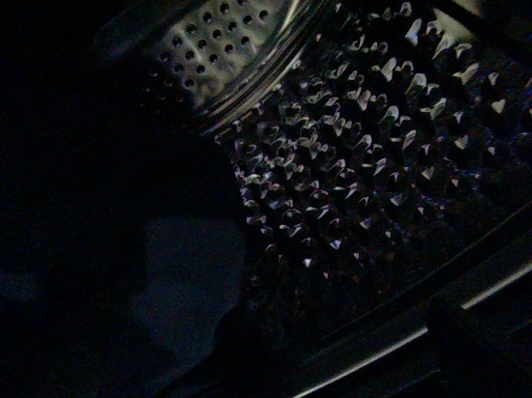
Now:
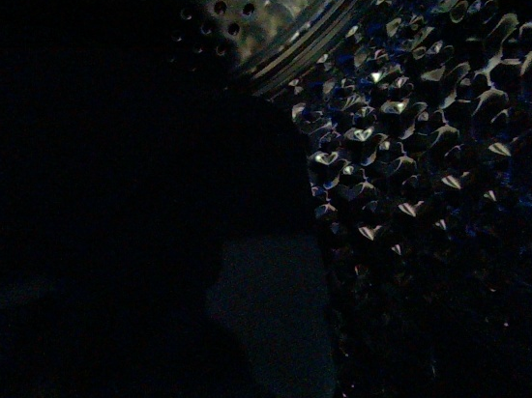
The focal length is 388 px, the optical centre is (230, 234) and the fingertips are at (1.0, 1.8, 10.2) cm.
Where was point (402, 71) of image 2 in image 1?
[309, 116]
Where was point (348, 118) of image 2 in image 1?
[274, 150]
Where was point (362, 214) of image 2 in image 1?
[282, 219]
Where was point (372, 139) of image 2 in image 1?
[290, 165]
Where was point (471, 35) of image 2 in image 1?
[350, 93]
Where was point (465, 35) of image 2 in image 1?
[347, 93]
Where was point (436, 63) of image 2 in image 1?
[330, 112]
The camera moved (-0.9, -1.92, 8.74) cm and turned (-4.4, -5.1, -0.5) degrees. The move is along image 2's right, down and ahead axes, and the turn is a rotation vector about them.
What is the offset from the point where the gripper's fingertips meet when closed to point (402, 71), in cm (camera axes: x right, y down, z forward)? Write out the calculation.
In image 1: (309, 116)
Lens distortion: small
Without the rotation = (309, 116) rotated by (4.4, 5.1, 0.5) degrees = (350, 80)
Disparity in x = 350 − 402 = -52 px
Pixels from centre = 350 − 230 = 120 px
Depth = (focal length × move right − pixels from centre × move ahead) / disparity = (388 × (-0.9) − 120 × 8.74) / (-52) = (-349.2 − 1048.8) / (-52) = -1398 / (-52) = 26.9 cm
Right of the camera ≈ 12.1 cm
Down from the camera ≈ -11.5 cm
From the fingertips = (right, down, depth) − fingertips = (12.1, -11.5, 26.9) − (1.0, 1.8, 10.2) = (11.1, -13.3, 16.7) cm
If I closed now, would that point be between the fingertips? no
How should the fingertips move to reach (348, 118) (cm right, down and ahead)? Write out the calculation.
In image 1: (274, 150)
Lens distortion: small
Without the rotation = (274, 150) rotated by (4.4, 5.1, 0.5) degrees = (312, 117)
Disparity in x = 312 − 348 = -36 px
Pixels from centre = 312 − 230 = 82 px
Depth = (focal length × move right − pixels from centre × move ahead) / disparity = (388 × (-0.9) − 82 × 8.74) / (-36) = (-349.2 − 716.68) / (-36) = -1065.88 / (-36) = 29.6 cm
Right of the camera = (x − centre x) × depth / focal length = (348 − 230) × 29.6 / 388 = 9.0 cm
Down from the camera = (y − centre y) × depth / focal length = (118 − 234) × 29.6 / 388 = -8.8 cm
From the fingertips = (right, down, depth) − fingertips = (9.0, -8.8, 29.6) − (1.0, 1.8, 10.2) = (8.0, -10.6, 19.4) cm
If I closed now, would that point be between the fingertips? no
